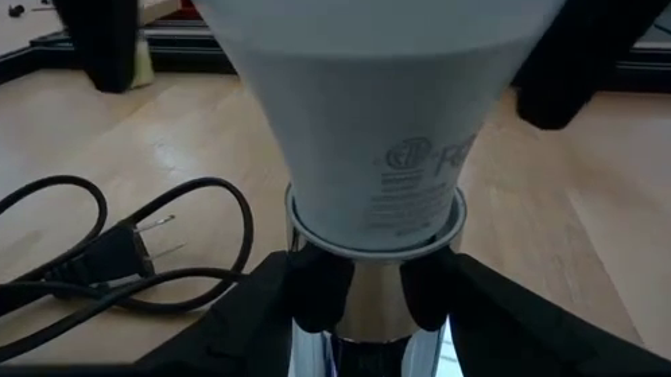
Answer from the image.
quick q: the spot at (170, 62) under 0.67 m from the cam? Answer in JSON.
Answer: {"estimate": true}
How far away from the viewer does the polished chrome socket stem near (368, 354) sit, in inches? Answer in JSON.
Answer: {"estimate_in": 3.8}
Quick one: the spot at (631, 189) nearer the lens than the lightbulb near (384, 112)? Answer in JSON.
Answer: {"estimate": false}
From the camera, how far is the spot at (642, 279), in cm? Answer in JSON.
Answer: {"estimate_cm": 18.0}
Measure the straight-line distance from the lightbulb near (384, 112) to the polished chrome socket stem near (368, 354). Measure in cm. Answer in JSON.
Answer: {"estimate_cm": 6.0}
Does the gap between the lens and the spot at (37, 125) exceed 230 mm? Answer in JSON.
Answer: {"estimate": true}
